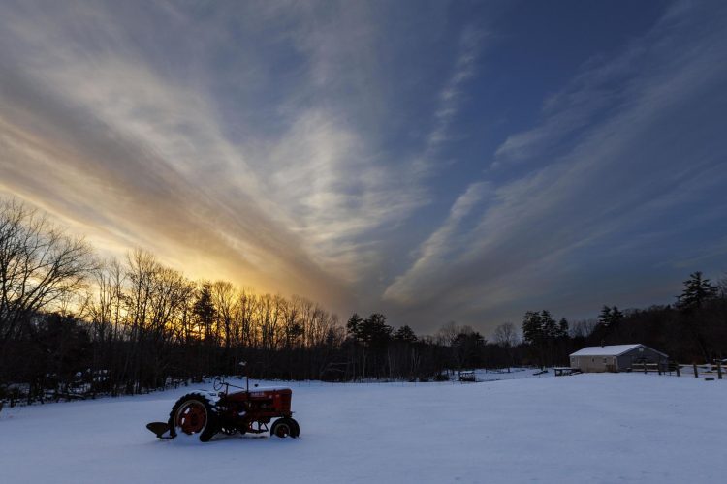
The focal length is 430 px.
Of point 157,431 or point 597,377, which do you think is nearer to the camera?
point 157,431

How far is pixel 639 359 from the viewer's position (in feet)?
184

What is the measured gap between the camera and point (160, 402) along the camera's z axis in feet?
80.1

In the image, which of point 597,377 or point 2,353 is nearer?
point 2,353

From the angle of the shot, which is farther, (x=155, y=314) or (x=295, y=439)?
(x=155, y=314)

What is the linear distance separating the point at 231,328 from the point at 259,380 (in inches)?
692

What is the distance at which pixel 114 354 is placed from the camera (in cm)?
4069

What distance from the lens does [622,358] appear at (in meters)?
55.8

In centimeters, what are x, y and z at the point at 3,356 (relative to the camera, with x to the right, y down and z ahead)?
(-2098, 669, 2500)

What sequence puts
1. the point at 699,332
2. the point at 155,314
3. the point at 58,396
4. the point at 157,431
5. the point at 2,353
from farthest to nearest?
the point at 699,332 > the point at 155,314 > the point at 58,396 > the point at 2,353 > the point at 157,431

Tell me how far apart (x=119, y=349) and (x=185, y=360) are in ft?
40.9

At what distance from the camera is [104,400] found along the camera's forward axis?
33281 millimetres

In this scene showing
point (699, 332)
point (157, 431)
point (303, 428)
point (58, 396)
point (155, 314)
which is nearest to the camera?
point (157, 431)

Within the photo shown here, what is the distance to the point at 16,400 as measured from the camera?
3089 centimetres

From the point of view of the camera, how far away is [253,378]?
2552 inches

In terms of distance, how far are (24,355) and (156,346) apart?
58.9 ft

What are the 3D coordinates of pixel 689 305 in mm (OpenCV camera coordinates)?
(57201, 11134, 75250)

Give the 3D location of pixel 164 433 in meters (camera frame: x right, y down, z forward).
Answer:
(-5.06, 4.87, 10.91)

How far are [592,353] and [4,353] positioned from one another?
63296mm

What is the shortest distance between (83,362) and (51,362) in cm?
329

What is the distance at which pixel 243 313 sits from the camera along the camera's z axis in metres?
77.3

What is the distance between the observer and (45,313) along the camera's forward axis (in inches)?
1357

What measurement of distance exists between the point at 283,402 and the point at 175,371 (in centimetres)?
4891
